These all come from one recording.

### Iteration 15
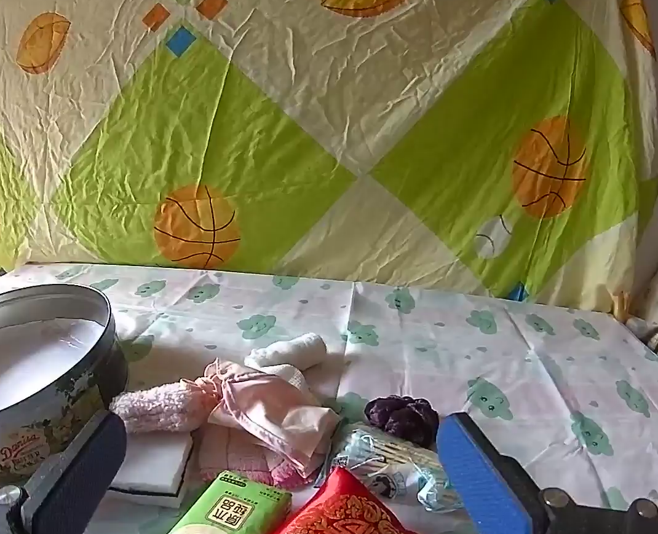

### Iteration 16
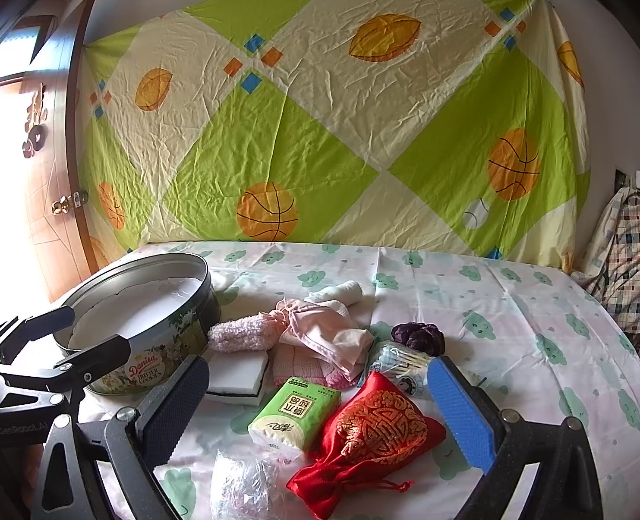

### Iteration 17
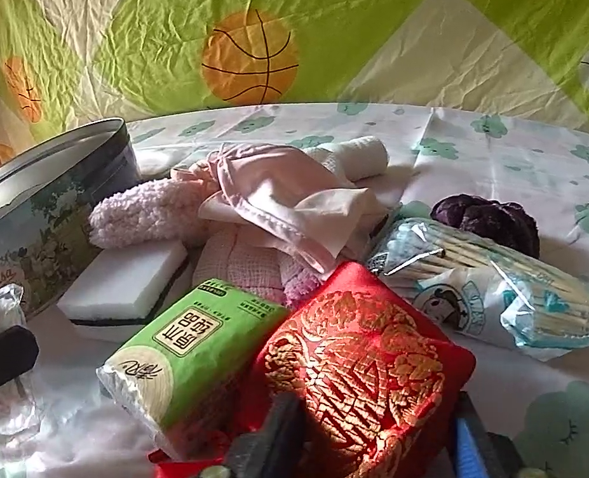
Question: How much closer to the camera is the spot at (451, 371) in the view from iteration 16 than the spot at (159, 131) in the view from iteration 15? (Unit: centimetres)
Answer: 40.8 cm

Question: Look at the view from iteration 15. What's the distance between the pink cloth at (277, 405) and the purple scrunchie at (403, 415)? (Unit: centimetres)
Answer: ~9.4 cm

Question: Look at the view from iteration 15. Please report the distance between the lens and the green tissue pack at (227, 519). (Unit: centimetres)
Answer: ~16.7 cm

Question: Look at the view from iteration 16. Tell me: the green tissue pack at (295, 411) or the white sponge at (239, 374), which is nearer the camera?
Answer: The green tissue pack

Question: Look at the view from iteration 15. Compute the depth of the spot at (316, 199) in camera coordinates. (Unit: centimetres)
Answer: ~53.5 cm

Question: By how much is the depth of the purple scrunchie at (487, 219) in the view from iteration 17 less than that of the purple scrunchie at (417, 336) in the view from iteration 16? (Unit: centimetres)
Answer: 7.5 cm

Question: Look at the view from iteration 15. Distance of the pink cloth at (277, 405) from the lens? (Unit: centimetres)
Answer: ~24.1 cm

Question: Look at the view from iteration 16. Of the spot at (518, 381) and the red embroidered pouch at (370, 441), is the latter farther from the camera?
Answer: No

